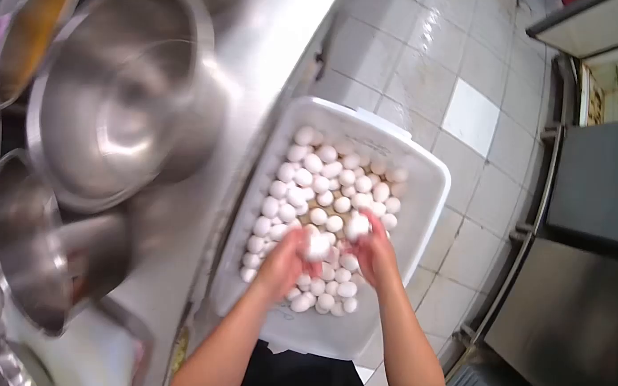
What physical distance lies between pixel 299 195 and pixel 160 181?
1.408 ft

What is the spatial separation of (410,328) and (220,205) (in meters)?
0.37

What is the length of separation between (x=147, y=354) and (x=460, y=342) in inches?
63.89

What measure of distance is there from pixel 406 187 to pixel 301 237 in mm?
350

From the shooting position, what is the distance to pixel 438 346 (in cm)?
127.2

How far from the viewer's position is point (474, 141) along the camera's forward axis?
45.45 inches

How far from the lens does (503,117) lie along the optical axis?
1173mm

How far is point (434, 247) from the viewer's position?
3.964 feet

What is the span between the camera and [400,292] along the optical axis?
43.8 centimetres

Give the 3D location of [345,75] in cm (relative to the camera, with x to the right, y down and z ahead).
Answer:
(15.9, -51.2, 110.2)

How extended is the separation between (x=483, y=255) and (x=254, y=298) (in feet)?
4.40

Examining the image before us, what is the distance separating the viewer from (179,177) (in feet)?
0.87

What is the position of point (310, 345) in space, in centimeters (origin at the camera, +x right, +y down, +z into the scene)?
(0.1, 34.3, 54.7)

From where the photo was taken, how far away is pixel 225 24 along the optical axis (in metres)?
0.26

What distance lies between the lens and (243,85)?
267mm

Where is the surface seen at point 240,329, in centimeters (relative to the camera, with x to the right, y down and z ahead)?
(-9.6, 19.0, 33.8)

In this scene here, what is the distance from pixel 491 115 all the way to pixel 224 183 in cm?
144.2

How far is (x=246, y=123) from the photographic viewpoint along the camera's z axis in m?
0.27
